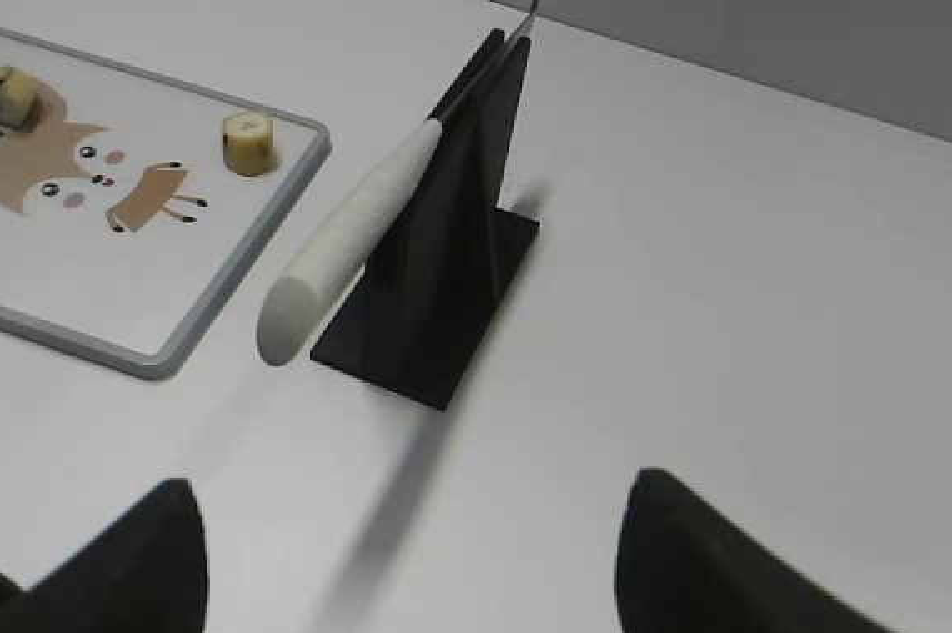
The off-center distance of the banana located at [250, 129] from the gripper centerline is 9.2 cm to the left.
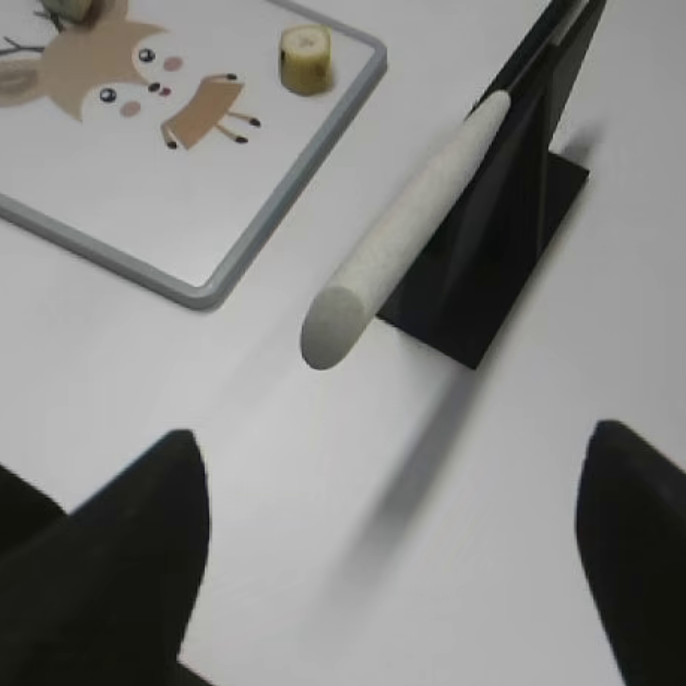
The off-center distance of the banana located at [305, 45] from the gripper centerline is 4.7 cm to the left.
